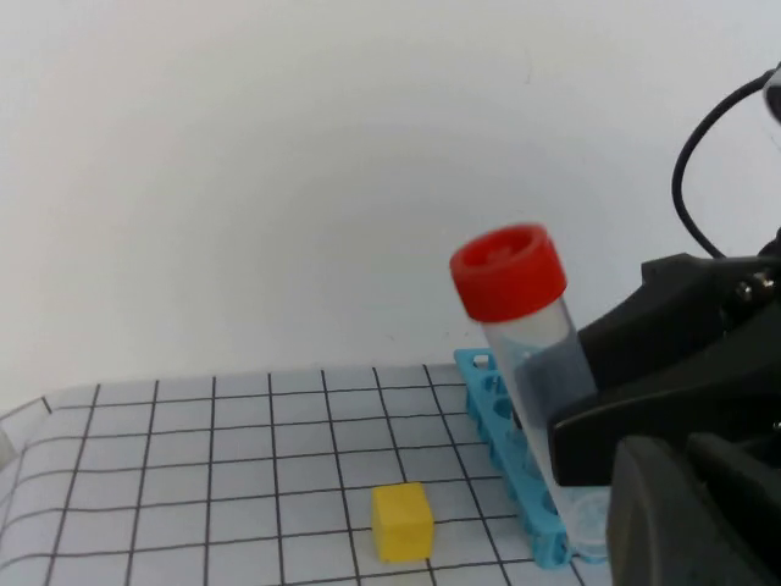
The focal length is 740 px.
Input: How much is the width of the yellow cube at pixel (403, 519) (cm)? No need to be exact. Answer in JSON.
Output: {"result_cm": 4}
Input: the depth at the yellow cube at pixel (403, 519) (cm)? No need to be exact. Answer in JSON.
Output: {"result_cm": 51}
